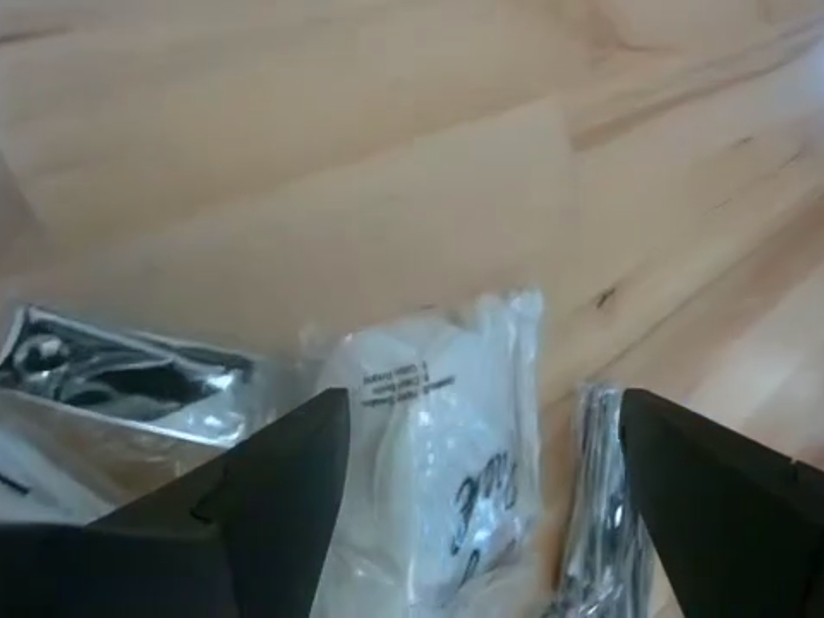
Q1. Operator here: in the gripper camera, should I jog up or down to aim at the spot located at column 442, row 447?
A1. Head down to aim at the spot located at column 442, row 447.

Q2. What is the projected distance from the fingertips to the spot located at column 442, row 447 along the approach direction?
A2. About 1.2 cm.

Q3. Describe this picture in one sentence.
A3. A dark two-fingered gripper is over a light wooden surface with a white plastic packet with black print between its fingers and other shiny clear or silvery packets nearby.

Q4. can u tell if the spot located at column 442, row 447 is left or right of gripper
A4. Left.

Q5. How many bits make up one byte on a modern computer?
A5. Eight bits

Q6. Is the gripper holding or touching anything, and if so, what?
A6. Its open fingers are on either side of a white printed packet, but it doesn't clearly have a grip on anything.

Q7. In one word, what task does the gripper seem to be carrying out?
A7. Grasping

